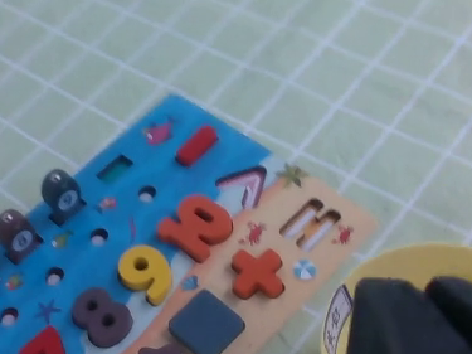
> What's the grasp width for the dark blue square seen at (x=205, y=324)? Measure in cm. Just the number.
3.4
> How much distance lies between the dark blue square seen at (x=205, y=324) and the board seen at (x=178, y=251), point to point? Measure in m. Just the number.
0.059
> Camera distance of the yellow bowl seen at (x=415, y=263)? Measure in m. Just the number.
0.409
